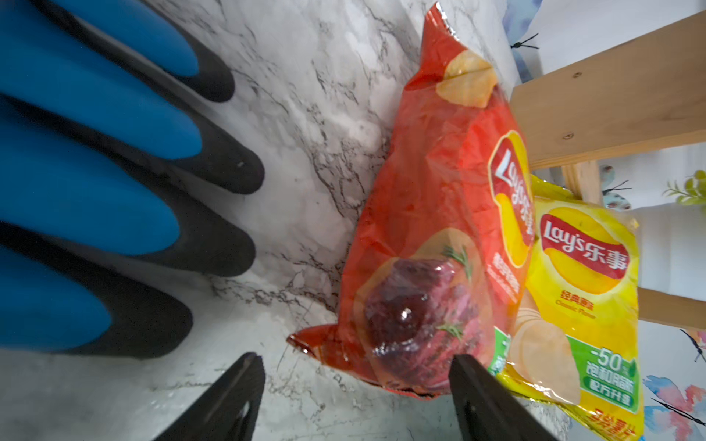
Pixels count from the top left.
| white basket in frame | no |
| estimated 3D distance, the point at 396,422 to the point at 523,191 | 175 mm |
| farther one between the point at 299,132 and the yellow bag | the yellow bag |
